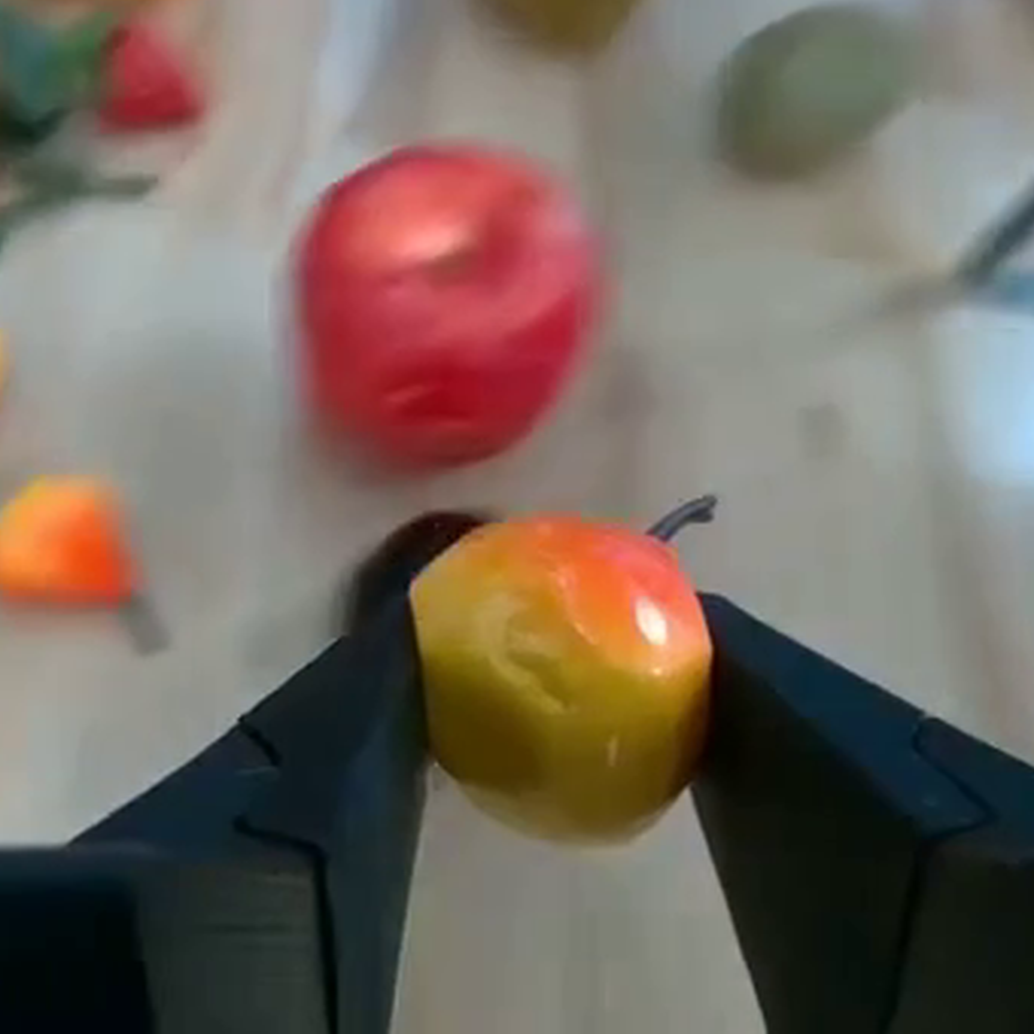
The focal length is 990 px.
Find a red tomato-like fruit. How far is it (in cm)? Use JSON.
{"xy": [445, 263], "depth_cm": 22.4}
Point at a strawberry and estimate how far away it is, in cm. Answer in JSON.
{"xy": [150, 95], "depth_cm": 29.6}
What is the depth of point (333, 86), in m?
0.34
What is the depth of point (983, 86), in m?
0.41
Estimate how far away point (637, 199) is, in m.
0.34
